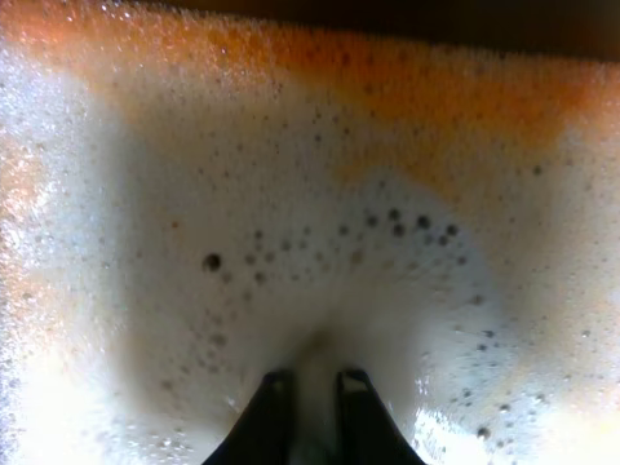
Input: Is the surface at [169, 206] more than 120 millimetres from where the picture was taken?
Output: Nope
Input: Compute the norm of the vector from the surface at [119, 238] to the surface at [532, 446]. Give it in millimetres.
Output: Roughly 93 millimetres
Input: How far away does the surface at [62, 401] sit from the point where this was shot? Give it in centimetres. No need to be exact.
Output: Roughly 9 centimetres
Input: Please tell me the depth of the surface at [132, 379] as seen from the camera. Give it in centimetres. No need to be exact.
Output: Roughly 8 centimetres
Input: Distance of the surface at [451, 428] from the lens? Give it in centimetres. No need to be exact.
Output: Roughly 9 centimetres
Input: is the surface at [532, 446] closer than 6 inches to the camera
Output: Yep
